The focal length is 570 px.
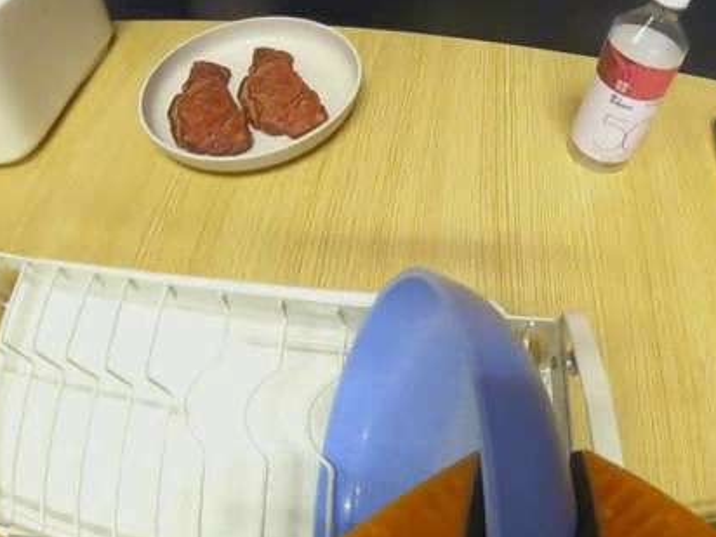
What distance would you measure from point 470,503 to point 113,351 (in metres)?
0.305

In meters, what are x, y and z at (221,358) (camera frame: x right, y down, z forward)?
(-0.088, 0.064, 0.350)

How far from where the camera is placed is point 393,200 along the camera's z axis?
41.9 centimetres

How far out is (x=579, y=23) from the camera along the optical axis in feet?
1.654

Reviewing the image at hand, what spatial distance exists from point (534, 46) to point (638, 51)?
25.1 cm

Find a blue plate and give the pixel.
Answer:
(444, 411)

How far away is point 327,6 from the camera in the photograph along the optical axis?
563mm

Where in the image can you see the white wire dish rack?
[92,431]

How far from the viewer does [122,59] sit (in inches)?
20.69

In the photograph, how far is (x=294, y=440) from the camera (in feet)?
1.058

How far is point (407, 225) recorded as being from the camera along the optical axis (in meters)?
0.407

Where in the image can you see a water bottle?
(631, 70)

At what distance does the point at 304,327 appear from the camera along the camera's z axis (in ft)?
1.169

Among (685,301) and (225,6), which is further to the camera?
(225,6)

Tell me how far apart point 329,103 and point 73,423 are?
34.3 cm

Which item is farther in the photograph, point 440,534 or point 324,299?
point 324,299

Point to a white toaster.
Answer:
[6, 54]

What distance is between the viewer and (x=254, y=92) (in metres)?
0.459

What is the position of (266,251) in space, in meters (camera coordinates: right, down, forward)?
(-0.066, -0.013, 0.404)

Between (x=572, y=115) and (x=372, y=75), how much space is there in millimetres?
185
